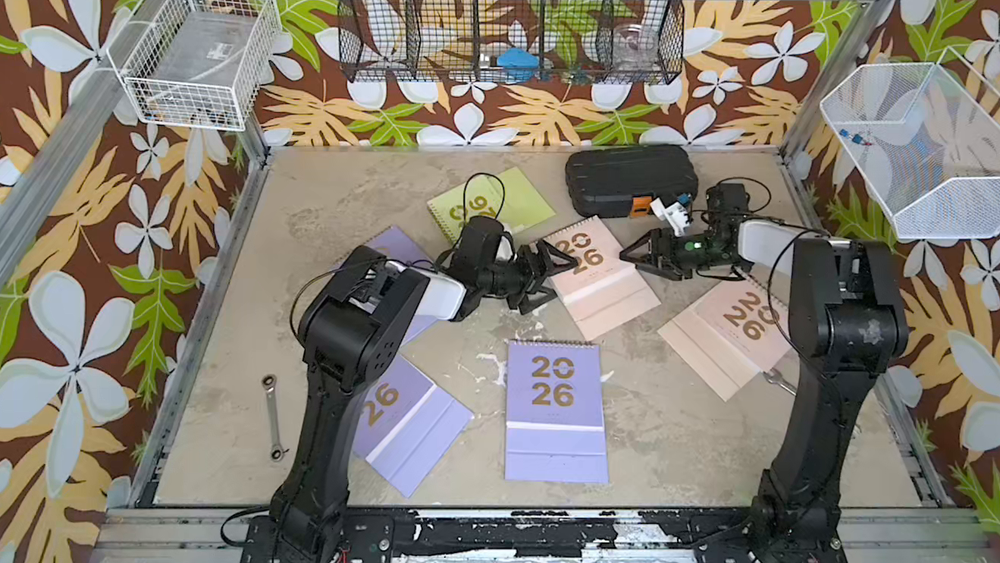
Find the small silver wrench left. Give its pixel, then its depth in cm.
(269, 381), 90.2 cm
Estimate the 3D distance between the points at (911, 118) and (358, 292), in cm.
90.7
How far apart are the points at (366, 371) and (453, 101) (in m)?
0.733
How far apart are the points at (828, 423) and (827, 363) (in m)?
0.079
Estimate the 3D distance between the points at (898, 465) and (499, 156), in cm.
87.4
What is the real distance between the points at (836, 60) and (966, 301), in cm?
49.7
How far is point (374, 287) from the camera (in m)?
0.639
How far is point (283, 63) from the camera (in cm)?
110.1
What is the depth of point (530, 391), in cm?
88.1
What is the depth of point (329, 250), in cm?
106.7
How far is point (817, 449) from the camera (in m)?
0.619
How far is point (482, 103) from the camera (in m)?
1.188
